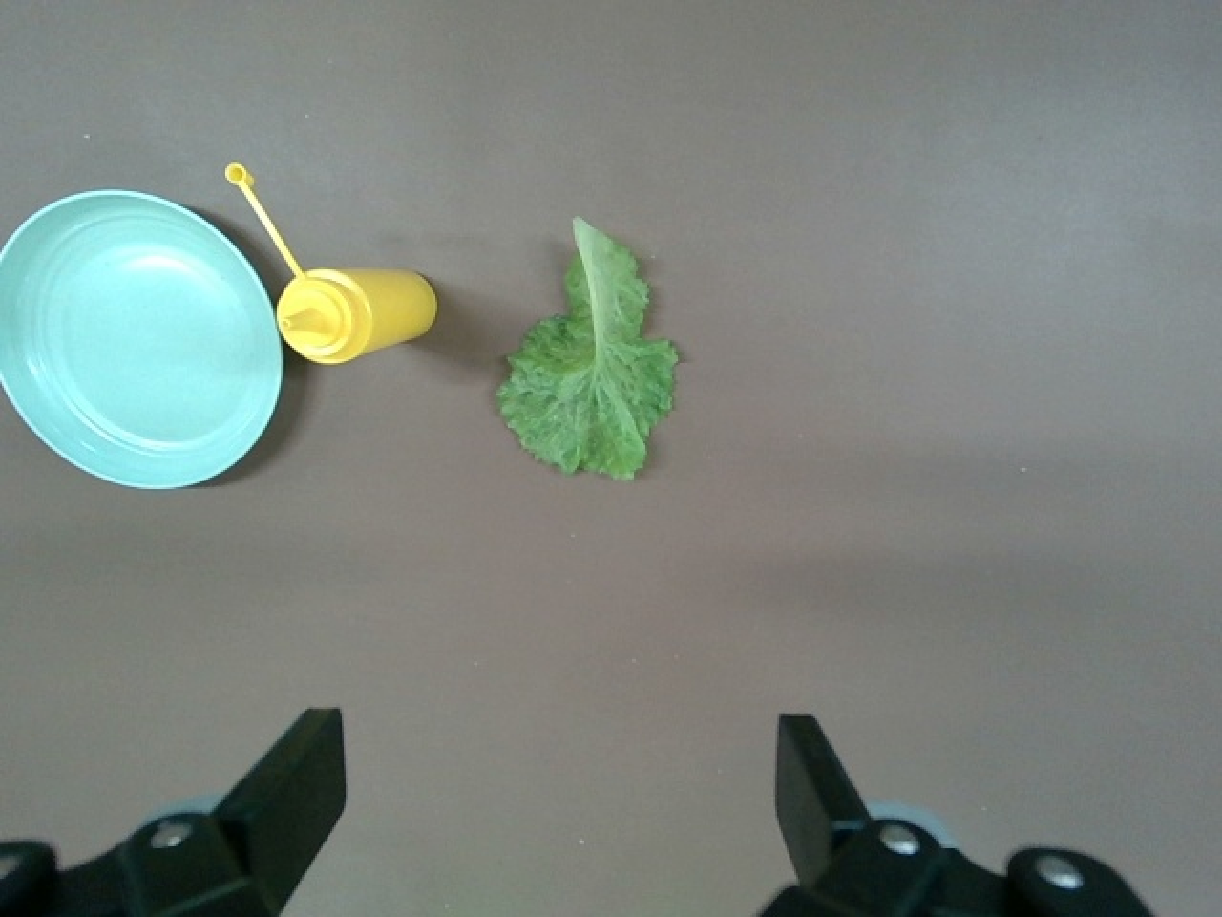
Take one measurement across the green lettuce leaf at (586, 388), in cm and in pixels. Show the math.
Real span ≈ 14.0 cm
Opposite edges: (551, 463), (640, 279)
Span in pixels = √((640 - 551)² + (463 - 279)²) = 204 px
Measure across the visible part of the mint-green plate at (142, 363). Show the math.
Real span ≈ 19.7 cm
Opposite edges: (141, 193), (141, 486)
Span in pixels = 486 - 193 = 293 px
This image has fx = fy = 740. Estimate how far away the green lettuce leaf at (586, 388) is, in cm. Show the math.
Distance = focal length × real span / span in pixels = 740 × 14.0 / 204 = 50.8 cm
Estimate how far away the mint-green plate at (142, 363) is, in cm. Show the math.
Distance = focal length × real span / span in pixels = 740 × 19.7 / 293 = 49.8 cm
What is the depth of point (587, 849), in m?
0.609
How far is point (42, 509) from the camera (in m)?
0.547
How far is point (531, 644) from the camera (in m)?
0.565
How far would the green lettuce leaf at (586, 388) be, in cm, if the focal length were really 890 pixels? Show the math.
Distance = focal length × real span / span in pixels = 890 × 14.0 / 204 = 61.1 cm
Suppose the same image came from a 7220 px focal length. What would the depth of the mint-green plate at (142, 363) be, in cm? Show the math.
Distance = focal length × real span / span in pixels = 7220 × 19.7 / 293 = 485.4 cm
